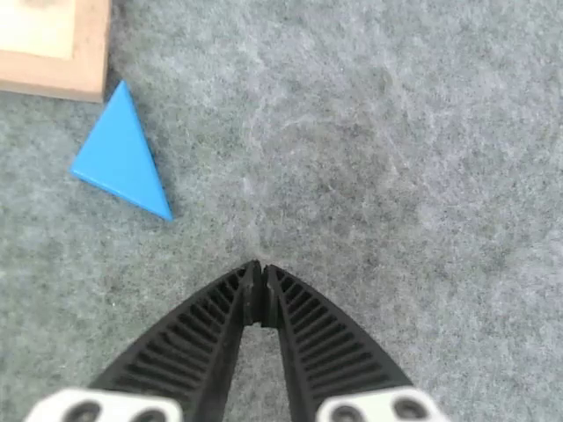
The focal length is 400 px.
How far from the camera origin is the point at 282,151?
6.30 inches

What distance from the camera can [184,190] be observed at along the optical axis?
0.476ft

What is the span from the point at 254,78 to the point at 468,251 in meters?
0.124

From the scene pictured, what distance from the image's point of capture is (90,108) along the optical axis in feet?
0.453

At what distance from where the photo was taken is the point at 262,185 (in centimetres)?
15.5

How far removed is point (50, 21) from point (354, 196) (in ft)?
0.414

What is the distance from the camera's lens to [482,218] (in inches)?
7.45

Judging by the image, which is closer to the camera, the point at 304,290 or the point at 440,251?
the point at 304,290

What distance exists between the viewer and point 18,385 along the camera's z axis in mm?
121

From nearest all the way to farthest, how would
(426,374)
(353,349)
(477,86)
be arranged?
(353,349) < (426,374) < (477,86)

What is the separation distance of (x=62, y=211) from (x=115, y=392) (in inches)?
2.89

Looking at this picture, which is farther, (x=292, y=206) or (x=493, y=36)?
(x=493, y=36)

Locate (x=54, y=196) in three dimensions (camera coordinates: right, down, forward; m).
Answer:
(-0.073, -0.003, 0.131)

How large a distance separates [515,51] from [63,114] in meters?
0.216

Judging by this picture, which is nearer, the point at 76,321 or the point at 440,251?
the point at 76,321

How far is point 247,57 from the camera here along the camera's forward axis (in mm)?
160

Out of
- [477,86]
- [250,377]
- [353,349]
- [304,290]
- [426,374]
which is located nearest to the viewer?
[353,349]

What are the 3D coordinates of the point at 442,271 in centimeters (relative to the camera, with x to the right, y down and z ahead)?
(7.4, 2.9, 18.0)

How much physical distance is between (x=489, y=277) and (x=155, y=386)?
0.161 metres

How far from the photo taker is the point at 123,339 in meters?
0.132

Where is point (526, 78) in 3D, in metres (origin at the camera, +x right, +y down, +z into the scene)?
(0.130, -0.067, 0.209)

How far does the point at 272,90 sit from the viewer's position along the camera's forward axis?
16.2 centimetres

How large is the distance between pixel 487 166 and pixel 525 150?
2.7 centimetres
